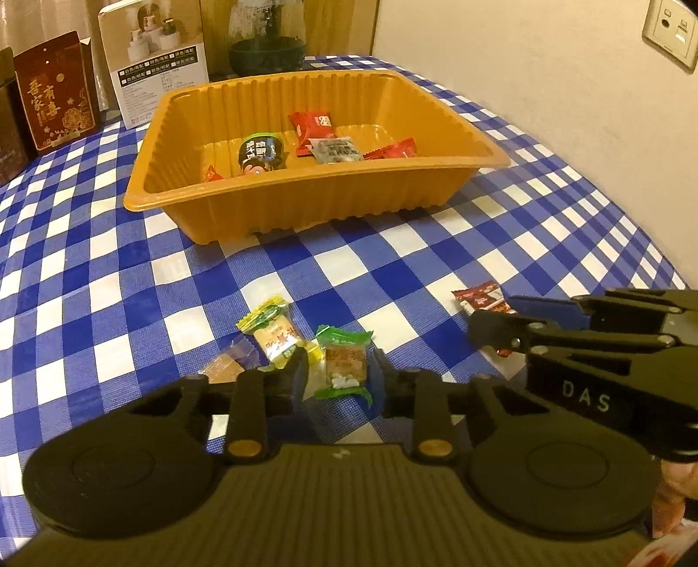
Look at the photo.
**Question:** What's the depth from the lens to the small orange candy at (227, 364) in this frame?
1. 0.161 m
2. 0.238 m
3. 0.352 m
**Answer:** 1

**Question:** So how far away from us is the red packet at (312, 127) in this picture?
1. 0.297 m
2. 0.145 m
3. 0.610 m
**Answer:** 1

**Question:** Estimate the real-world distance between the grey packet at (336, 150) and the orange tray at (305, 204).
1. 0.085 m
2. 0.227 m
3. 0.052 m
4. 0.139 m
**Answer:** 1

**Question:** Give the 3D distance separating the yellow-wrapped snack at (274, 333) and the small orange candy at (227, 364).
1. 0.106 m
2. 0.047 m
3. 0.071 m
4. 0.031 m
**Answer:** 4

